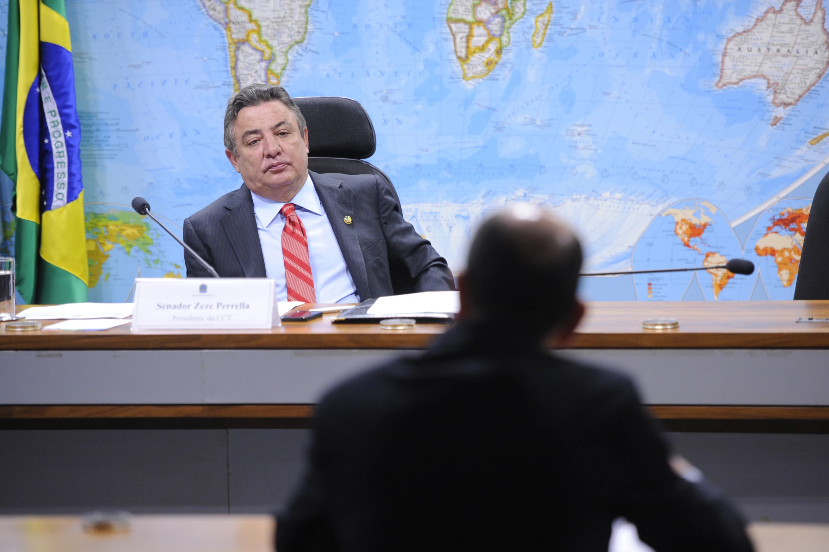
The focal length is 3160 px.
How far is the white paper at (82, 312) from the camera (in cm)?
666.9
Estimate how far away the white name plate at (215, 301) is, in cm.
635.0
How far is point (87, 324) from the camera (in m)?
6.43
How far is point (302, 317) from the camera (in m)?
6.46
